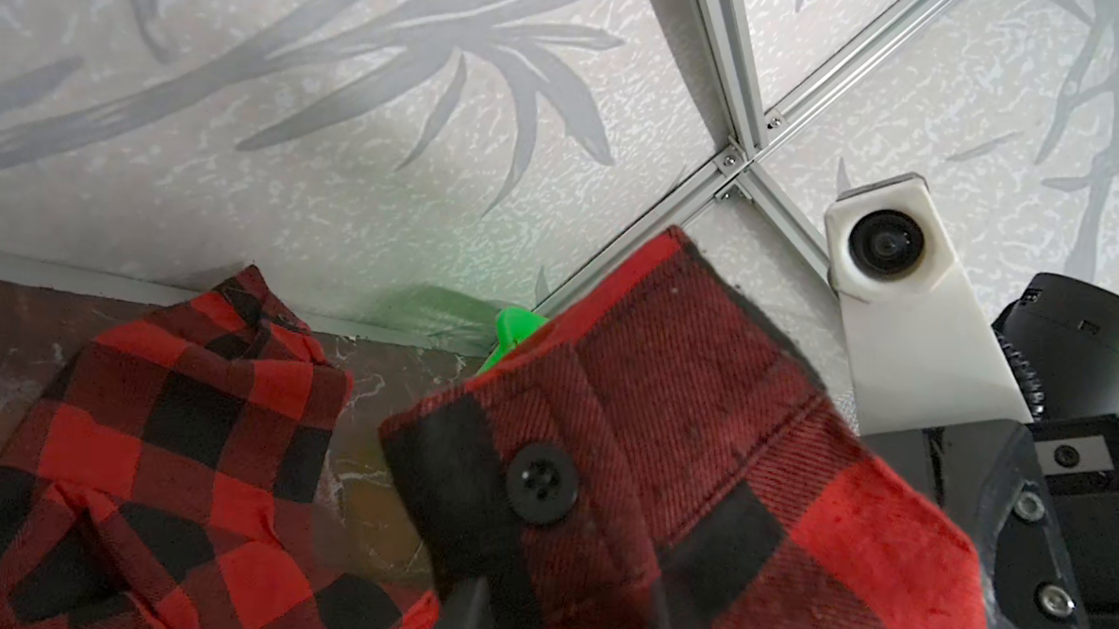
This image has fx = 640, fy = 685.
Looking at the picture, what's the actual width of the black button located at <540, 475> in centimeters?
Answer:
The black button located at <540, 475>: about 1.1 cm.
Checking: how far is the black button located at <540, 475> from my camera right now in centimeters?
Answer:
The camera is 9.6 cm from the black button located at <540, 475>.
